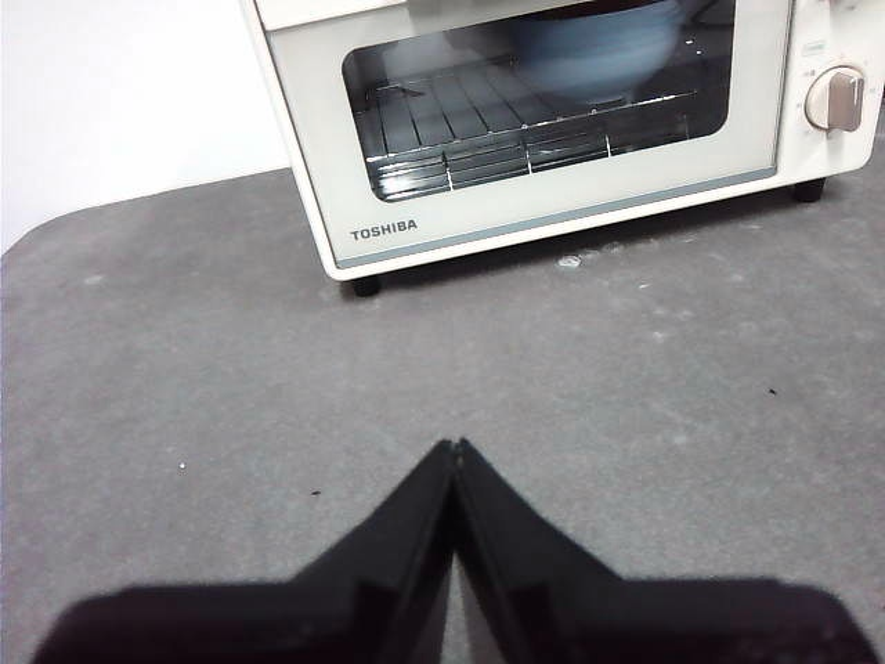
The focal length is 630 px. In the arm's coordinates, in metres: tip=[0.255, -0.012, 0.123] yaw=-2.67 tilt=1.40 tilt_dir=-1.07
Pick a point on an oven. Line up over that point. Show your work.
Oven: at (555, 125)
Spot straight below the gripper: below the picture
Error right in the picture ≈ 0.061 m
Error up in the picture ≈ 0.288 m
Picture right, in the arm's axes = (cos(yaw), sin(yaw)) = (cos(-2.67), sin(-2.67)) = (-0.891, -0.454)
Picture up, in the arm's axes = (-sin(yaw), cos(yaw)) = (0.454, -0.891)
Move = error right * picture right + error up * picture up = 0.061 * (-0.891, -0.454) + 0.288 * (0.454, -0.891) = (0.076, -0.284) m
Goal = tip + move = (0.255, -0.012) + (0.076, -0.284) = (0.331, -0.296) m
Length of the move = sqrt(0.076^2 + (-0.284)^2) = 0.294 m
Already lined up (within 0.02 m)? 0.294 >= 0.02, so no
